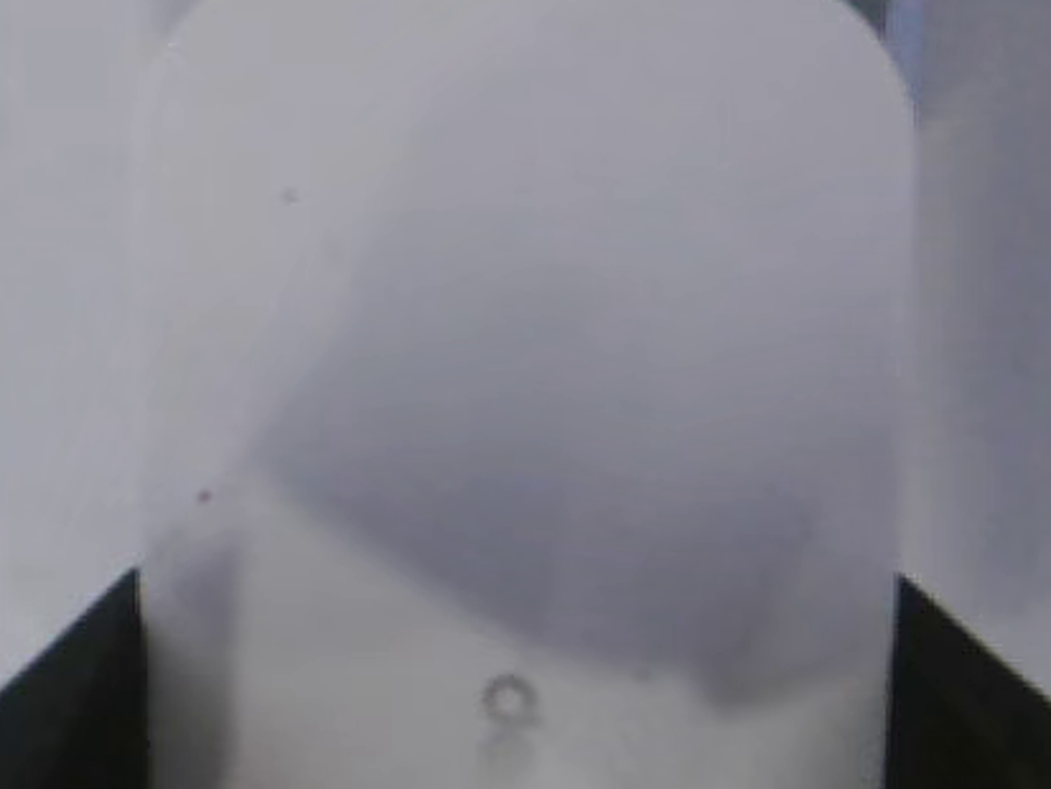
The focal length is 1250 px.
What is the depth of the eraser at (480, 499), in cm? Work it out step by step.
True span ≈ 5.8 cm
Edge pixels: (155, 495), (898, 505)
Span in pixels = √((898 - 155)² + (505 - 495)²) = 743 px
Distance = focal length · true span / span in pixels = 1250 · 5.8 / 743 = 9.8 cm
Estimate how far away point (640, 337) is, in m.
0.095
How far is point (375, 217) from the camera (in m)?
0.094
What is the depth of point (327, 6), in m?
0.093
